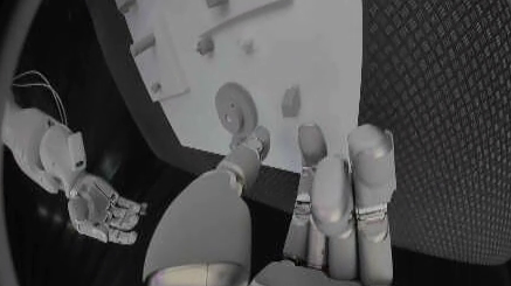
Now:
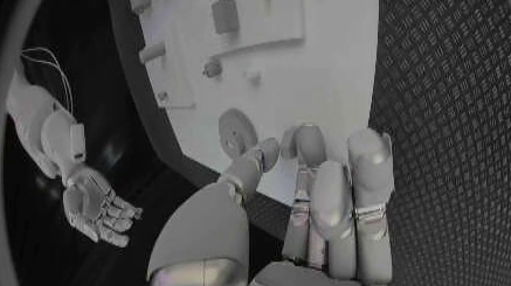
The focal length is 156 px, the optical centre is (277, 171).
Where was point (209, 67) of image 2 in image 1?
[202, 43]
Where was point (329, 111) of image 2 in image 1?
[324, 64]
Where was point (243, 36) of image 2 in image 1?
[233, 6]
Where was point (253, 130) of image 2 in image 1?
[251, 99]
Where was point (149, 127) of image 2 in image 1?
[144, 127]
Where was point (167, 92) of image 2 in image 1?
[160, 83]
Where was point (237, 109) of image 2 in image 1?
[233, 81]
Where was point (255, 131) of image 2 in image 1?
[253, 100]
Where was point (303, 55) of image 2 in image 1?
[293, 14]
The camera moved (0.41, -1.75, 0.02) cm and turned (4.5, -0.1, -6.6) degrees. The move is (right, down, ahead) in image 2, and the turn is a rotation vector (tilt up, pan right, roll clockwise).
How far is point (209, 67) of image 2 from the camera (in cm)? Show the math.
Match in image 1: (202, 43)
Lens distortion: too large to triangulate
Depth by eye ≈ 14.2 cm
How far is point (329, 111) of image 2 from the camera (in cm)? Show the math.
Match in image 1: (324, 64)
Lens distortion: too large to triangulate
Depth by eye ≈ 12.0 cm
